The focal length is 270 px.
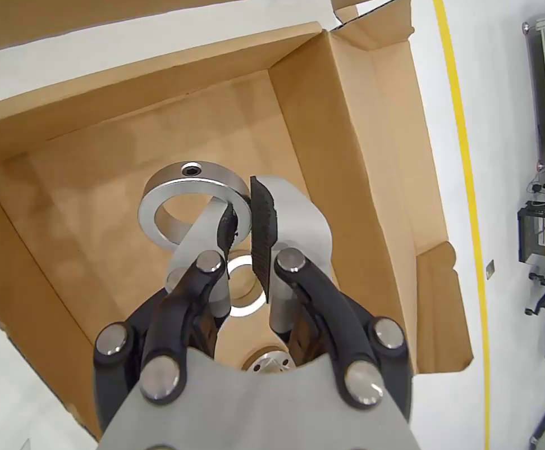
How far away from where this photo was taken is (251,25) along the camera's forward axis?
198 mm

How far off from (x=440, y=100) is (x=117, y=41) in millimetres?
1790

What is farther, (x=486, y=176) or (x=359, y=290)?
(x=486, y=176)

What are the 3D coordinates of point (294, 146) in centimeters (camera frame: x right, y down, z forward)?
(1.7, -6.8, 23.2)

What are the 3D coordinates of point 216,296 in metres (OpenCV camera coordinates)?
(-0.019, 0.023, 0.092)

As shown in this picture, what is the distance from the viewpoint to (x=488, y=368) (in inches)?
97.43

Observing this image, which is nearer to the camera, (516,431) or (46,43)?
(46,43)

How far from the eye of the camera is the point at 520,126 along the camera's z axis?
1962 mm

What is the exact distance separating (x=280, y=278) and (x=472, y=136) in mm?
2122

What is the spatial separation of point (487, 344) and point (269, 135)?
3.03 metres

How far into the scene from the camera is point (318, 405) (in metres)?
0.06

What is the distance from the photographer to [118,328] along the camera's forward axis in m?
0.07

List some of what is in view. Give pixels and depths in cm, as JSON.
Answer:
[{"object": "open brown cardboard box", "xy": [362, 133], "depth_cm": 19.2}]

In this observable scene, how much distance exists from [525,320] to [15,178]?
379.3cm

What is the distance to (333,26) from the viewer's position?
23.7 centimetres

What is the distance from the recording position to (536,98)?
6.672 ft

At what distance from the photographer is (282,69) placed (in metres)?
0.20

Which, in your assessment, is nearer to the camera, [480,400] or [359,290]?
[359,290]
